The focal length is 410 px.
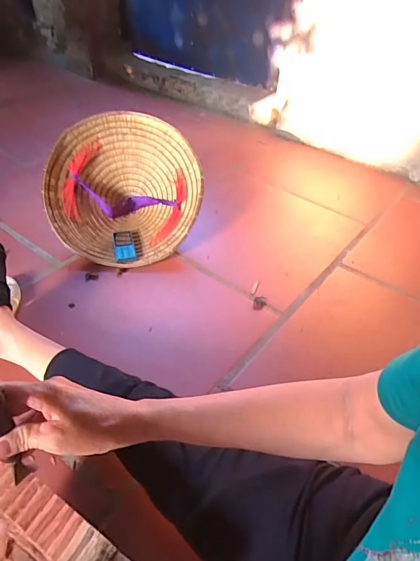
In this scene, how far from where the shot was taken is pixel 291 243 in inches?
45.52

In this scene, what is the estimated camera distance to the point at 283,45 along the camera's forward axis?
5.682 feet

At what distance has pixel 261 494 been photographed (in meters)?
0.471

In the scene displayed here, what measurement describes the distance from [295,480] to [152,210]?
2.717 ft

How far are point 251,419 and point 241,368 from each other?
1.448ft

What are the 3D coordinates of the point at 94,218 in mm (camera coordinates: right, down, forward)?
(-308, -165, 1094)

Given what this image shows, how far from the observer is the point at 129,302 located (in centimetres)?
93.9

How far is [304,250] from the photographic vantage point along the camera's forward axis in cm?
113.2

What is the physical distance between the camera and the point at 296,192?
135.4cm

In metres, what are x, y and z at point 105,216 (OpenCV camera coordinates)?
(-0.282, -0.173, 1.108)

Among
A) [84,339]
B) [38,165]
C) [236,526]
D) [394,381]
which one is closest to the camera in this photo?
[394,381]

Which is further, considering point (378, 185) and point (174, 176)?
point (378, 185)

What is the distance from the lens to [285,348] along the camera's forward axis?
0.862 metres

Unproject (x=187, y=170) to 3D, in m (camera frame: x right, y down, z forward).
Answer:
(-0.060, -0.286, 1.067)

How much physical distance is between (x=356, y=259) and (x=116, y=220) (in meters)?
0.670

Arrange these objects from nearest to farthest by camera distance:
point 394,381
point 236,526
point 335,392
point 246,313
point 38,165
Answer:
point 394,381
point 335,392
point 236,526
point 246,313
point 38,165

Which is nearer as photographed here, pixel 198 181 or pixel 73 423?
pixel 73 423

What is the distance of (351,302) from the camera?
38.67 inches

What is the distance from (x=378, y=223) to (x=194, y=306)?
2.223ft

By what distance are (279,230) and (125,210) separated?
1.465 feet

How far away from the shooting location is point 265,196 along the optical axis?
1343 mm

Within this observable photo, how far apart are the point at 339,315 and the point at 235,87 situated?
4.427 ft

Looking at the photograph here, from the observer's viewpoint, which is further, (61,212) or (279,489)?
(61,212)
